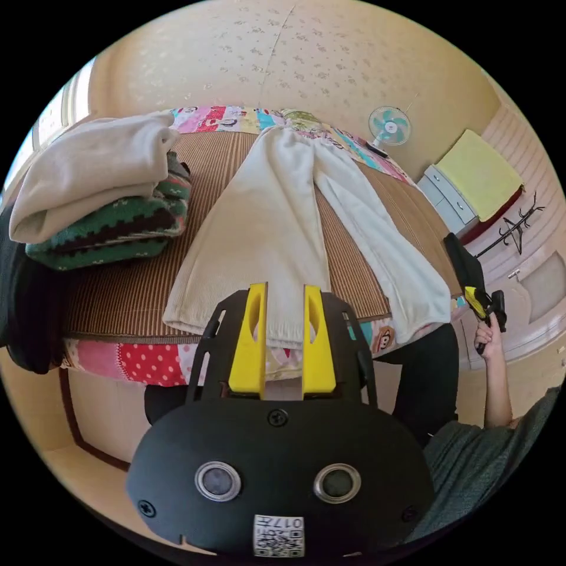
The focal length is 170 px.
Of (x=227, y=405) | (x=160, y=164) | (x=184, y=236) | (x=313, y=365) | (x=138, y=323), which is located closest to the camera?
(x=227, y=405)

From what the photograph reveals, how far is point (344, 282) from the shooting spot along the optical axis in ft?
1.10

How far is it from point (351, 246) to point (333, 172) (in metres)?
0.40

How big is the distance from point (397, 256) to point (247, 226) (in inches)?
15.99

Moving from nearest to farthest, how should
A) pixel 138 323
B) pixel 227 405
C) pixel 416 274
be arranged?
pixel 227 405 → pixel 138 323 → pixel 416 274

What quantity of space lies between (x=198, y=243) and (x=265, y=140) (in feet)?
1.87

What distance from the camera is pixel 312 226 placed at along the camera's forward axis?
1.205ft

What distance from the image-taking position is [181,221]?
0.20 meters

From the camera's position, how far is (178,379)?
207mm

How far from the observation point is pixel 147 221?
148mm

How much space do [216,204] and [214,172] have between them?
0.549ft

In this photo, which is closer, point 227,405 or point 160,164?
point 227,405

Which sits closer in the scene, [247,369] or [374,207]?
[247,369]

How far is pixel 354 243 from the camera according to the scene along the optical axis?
0.40 meters

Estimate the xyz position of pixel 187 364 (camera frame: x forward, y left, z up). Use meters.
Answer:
(0.210, 0.144, -0.113)

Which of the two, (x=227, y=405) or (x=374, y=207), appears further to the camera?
(x=374, y=207)

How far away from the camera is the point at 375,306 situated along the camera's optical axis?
1.093 feet

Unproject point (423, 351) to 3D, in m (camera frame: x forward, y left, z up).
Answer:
(0.418, -0.469, -0.209)

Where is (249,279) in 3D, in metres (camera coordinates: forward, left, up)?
(0.276, 0.058, 0.015)

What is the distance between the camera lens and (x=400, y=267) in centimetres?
39.5

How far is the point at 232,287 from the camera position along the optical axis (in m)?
0.26

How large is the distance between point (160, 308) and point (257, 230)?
0.23 m

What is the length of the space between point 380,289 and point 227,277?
33.7cm
